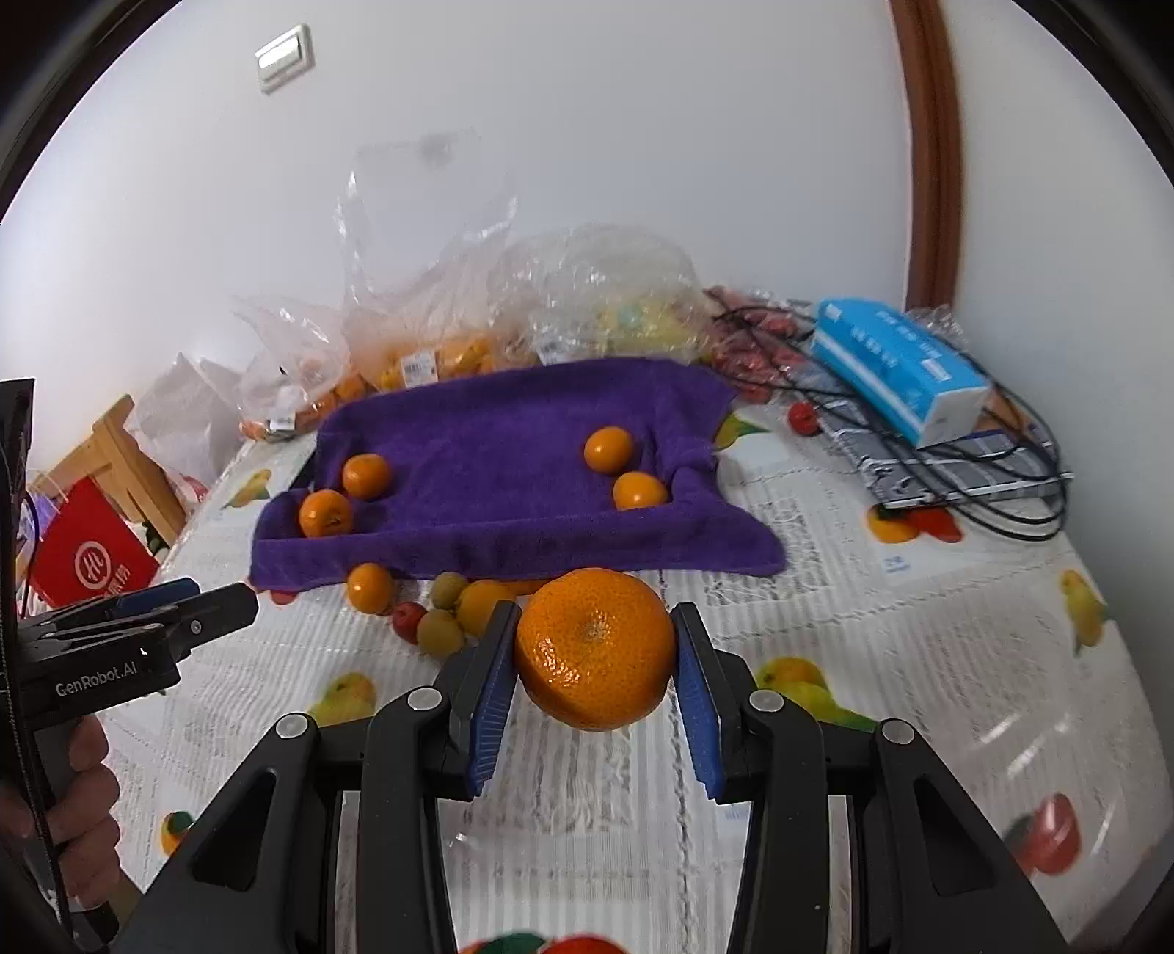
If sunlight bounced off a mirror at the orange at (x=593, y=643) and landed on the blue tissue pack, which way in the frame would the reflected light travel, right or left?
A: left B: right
B
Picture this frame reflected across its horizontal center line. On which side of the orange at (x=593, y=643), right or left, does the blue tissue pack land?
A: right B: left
A
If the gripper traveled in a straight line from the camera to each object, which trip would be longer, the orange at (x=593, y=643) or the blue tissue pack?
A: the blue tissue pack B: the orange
A
